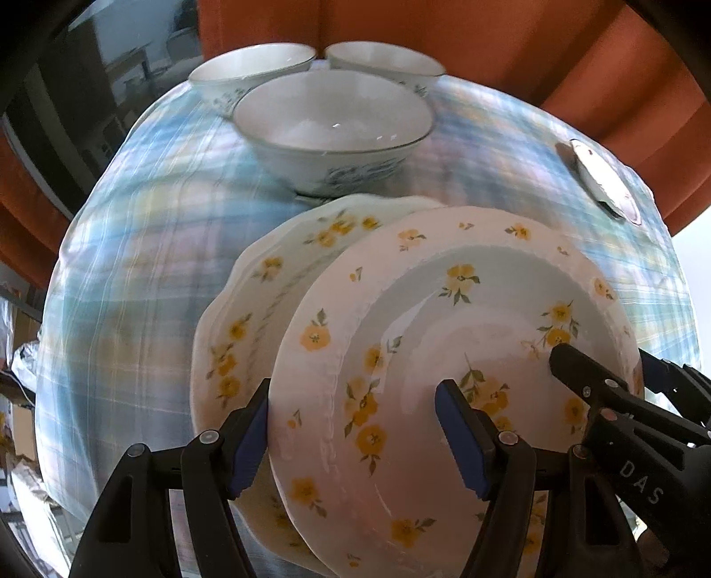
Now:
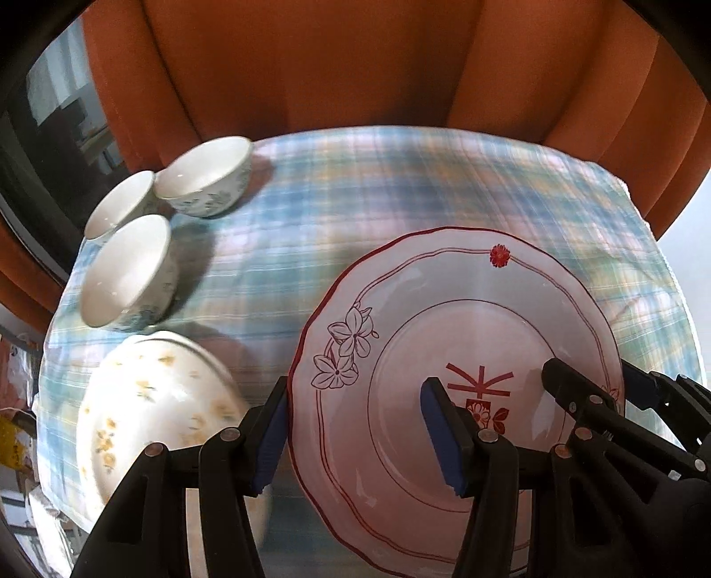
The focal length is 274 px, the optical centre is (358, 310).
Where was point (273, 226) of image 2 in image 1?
[455, 141]
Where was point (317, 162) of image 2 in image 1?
[457, 101]
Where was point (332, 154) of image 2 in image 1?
[466, 100]
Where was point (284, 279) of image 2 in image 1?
[490, 190]
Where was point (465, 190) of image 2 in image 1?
[570, 164]
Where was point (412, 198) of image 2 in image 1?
[544, 158]
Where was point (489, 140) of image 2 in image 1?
[569, 129]
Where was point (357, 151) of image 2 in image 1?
[486, 105]
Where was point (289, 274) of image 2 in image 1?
[492, 187]
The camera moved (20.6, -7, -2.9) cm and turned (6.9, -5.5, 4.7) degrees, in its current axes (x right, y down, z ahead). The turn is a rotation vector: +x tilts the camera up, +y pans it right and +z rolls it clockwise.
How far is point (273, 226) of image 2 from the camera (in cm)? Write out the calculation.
In image 1: (455, 141)
Lens distortion: too large to triangulate
Estimated depth ≈ 27.9 cm
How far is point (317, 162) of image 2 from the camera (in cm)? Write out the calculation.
In image 1: (457, 101)
Lens distortion: too large to triangulate
Estimated depth ≈ 33.7 cm
